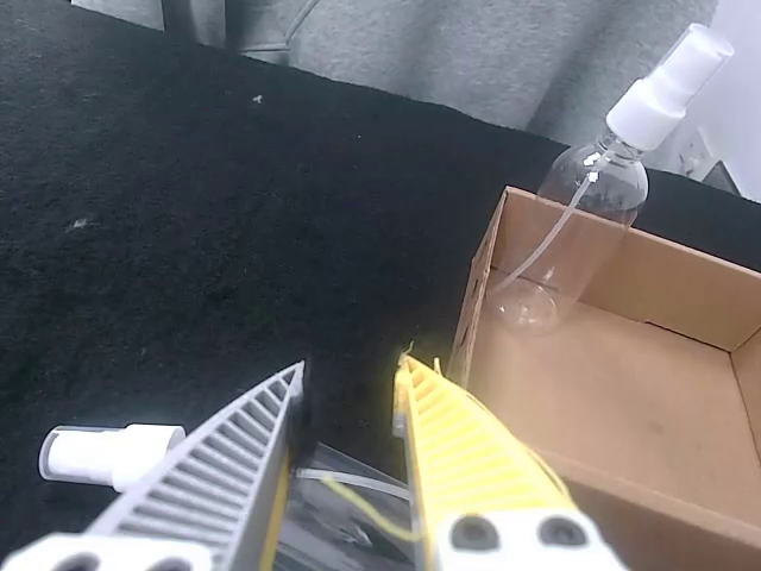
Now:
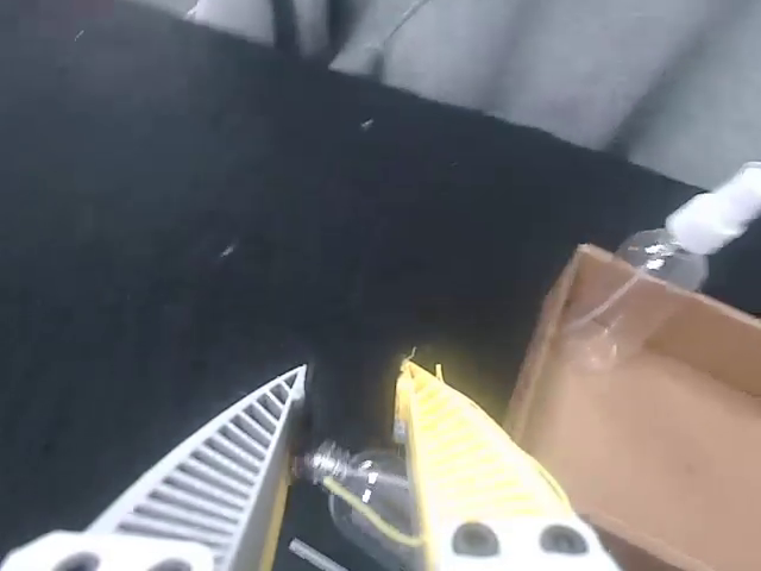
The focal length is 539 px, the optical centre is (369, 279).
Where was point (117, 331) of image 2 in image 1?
out of view
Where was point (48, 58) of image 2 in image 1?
out of view
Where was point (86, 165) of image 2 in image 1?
out of view
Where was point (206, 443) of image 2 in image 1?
on the gripper
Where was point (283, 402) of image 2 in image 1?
on the gripper
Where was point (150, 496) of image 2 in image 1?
on the gripper
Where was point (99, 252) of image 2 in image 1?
out of view
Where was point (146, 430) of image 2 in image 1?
out of view
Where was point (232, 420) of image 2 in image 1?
on the gripper
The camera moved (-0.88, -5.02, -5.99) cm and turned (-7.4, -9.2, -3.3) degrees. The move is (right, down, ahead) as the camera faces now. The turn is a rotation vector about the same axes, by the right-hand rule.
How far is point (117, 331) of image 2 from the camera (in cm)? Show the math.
Same point in image 1: out of view, so can't triangulate
Depth: about 31.9 cm
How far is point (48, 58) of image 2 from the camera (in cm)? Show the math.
Same point in image 1: out of view, so can't triangulate
Depth: about 45.3 cm
